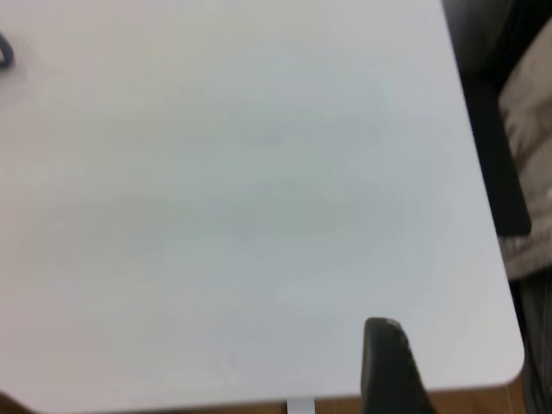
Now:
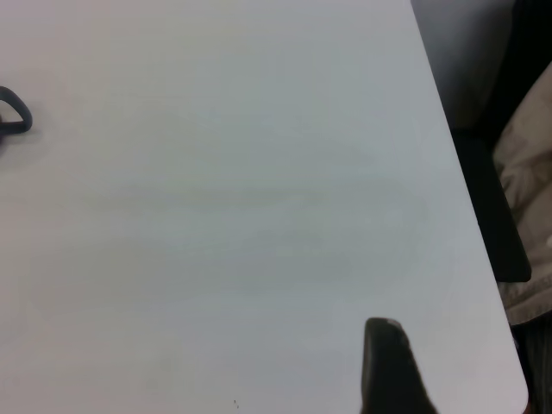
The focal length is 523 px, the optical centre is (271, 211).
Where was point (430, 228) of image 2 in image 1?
[433, 182]
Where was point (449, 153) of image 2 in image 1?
[457, 102]
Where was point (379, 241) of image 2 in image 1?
[379, 193]
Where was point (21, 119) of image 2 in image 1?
[2, 57]
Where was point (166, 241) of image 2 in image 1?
[158, 190]
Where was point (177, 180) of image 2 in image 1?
[169, 124]
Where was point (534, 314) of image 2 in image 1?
[529, 266]
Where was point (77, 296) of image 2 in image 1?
[65, 244]
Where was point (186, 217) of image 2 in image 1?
[179, 165]
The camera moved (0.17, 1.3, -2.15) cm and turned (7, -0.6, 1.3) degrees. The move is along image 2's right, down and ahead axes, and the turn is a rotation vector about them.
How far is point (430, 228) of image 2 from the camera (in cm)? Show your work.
In image 1: (433, 182)
Lens distortion: small
With the camera's turn undone = (433, 182) rotated by (-7, 0.6, -1.3) degrees = (439, 242)
Shift in y = 242 - 228 = 14 px
Pixels from centre = 242 - 211 = 31 px
Depth = (focal length * move down - pixels from centre * move ahead) / shift = (523 * 1.3 - 31 * (-2.15)) / 14 = (679.9 - (-66.65)) / 14 = 746.55 / 14 = 53.3 cm
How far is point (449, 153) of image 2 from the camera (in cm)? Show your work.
In image 1: (457, 102)
Lens distortion: small
With the camera's turn undone = (457, 102) rotated by (-7, 0.6, -1.3) degrees = (458, 163)
Shift in y = 163 - 153 = 10 px
Pixels from centre = 163 - 211 = -48 px
Depth = (focal length * move down - pixels from centre * move ahead) / shift = (523 * 1.3 - (-48) * (-2.15)) / 10 = (679.9 - 103.2) / 10 = 576.7 / 10 = 57.7 cm
